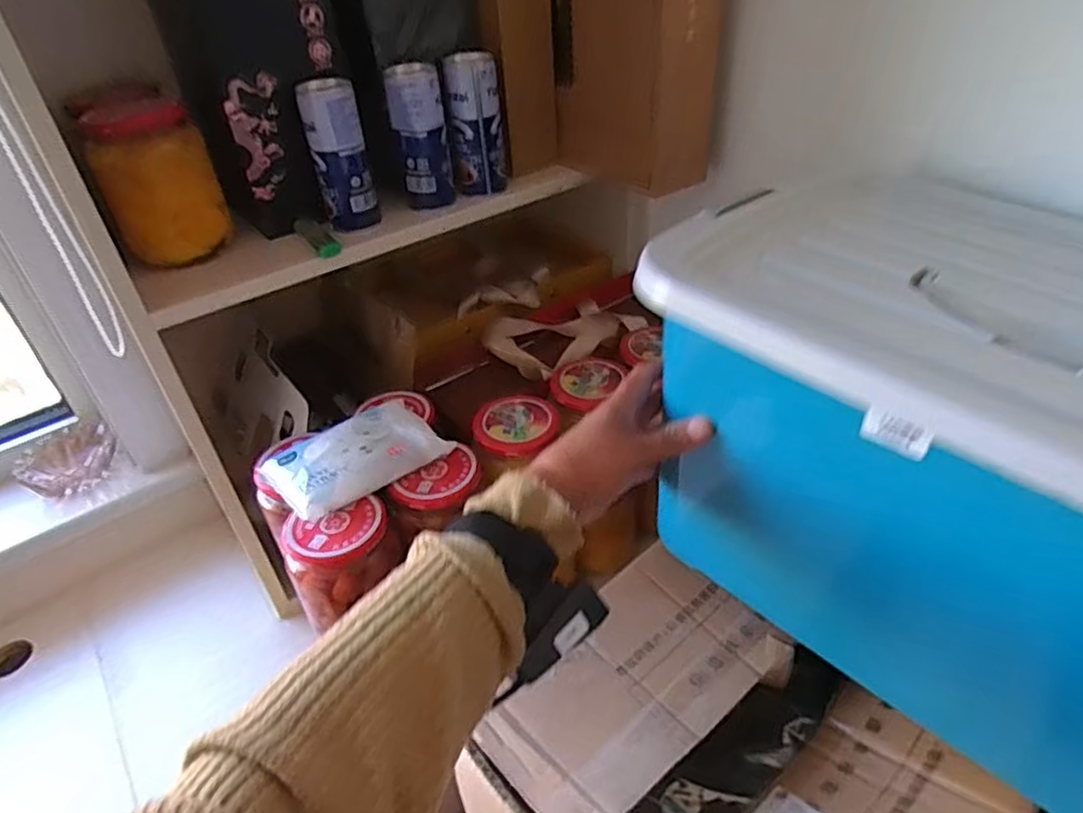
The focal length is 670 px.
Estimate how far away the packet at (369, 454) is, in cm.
60.0
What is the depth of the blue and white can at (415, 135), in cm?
68.1
